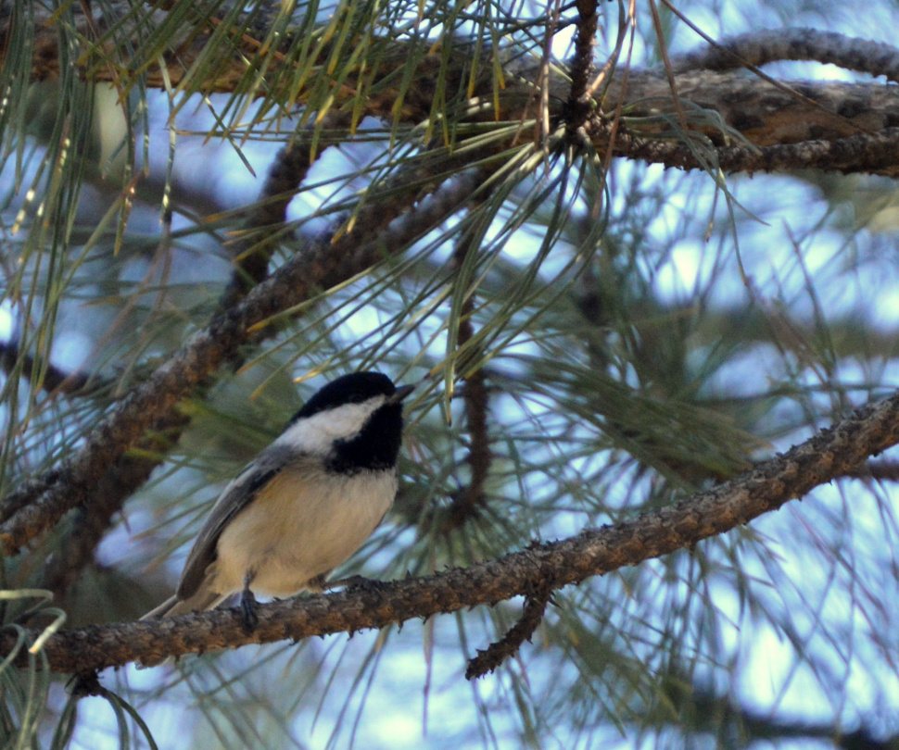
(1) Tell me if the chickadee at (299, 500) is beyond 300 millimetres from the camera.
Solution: yes
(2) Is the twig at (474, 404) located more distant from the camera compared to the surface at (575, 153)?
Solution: yes
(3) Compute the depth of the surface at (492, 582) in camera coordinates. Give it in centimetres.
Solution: Roughly 39.6 centimetres.
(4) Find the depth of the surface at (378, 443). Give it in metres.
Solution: About 0.514 metres.
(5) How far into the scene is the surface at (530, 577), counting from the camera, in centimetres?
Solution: 39.4 centimetres.
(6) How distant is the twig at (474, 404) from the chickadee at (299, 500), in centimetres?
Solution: It comes to 6.9 centimetres.
